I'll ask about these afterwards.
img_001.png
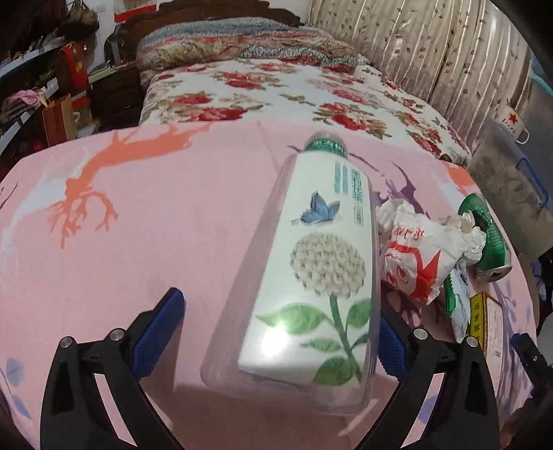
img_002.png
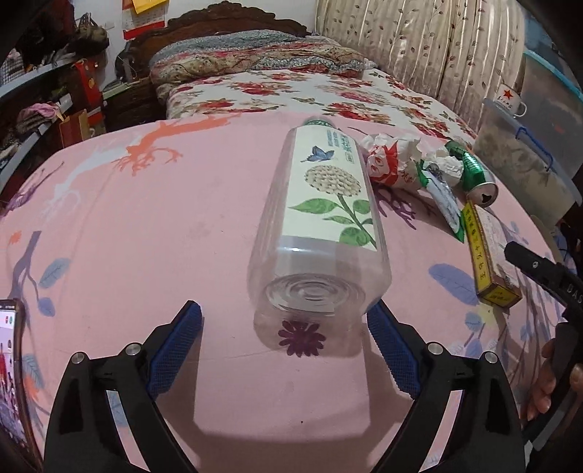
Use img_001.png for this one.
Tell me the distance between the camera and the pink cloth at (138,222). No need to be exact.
Depth: 143 mm.

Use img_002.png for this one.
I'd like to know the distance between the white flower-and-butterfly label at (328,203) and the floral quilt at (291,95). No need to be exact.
About 766 mm, straight-line.

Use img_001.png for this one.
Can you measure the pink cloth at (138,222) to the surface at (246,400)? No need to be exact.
The distance is about 145 mm.

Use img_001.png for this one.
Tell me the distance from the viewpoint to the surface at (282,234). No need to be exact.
The depth is 83 mm.

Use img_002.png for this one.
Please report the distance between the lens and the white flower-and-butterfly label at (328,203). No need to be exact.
The camera is 95 mm from the white flower-and-butterfly label at (328,203).

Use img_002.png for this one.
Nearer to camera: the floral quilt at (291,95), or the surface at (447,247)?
The surface at (447,247), I think.

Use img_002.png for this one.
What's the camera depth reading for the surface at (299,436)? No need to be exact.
Its depth is about 83 mm.

